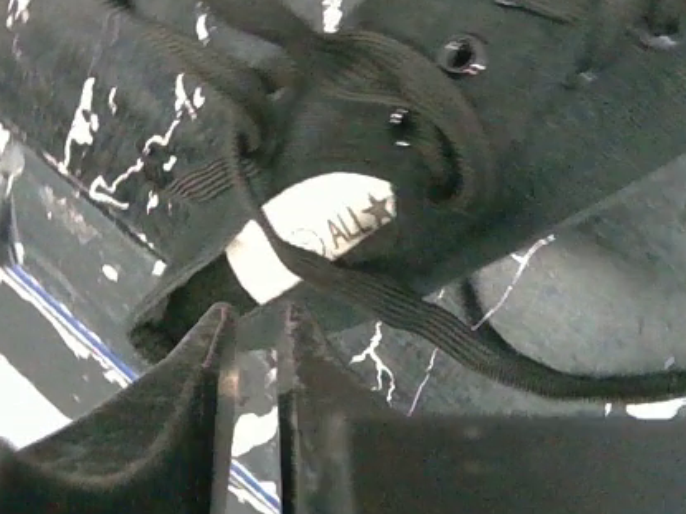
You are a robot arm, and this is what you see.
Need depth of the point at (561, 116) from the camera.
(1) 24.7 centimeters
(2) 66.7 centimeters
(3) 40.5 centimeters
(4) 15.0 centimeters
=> (4) 15.0 centimeters
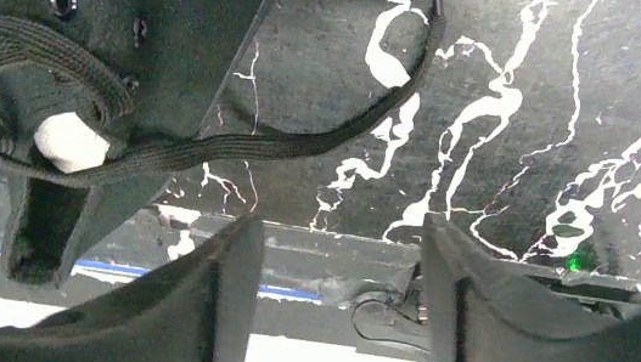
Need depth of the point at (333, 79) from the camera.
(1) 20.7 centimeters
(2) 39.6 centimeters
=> (1) 20.7 centimeters
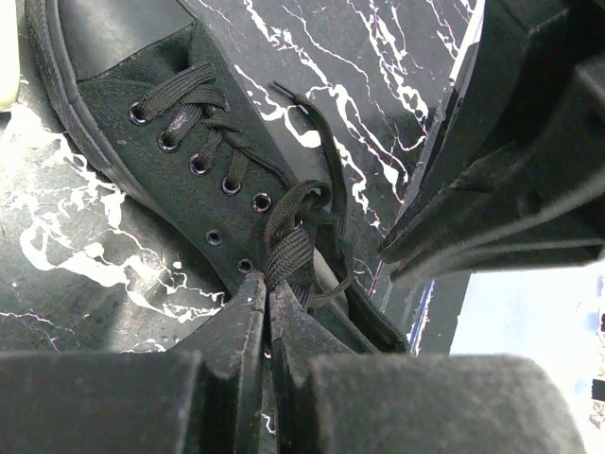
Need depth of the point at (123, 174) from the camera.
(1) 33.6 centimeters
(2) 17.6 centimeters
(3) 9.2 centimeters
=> (2) 17.6 centimeters
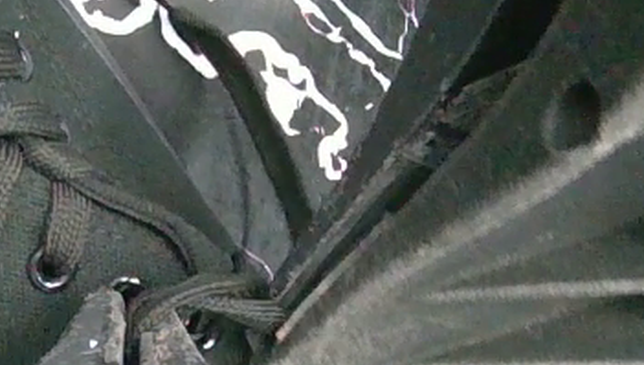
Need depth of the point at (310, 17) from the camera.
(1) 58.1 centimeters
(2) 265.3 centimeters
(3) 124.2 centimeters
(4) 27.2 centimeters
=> (4) 27.2 centimeters
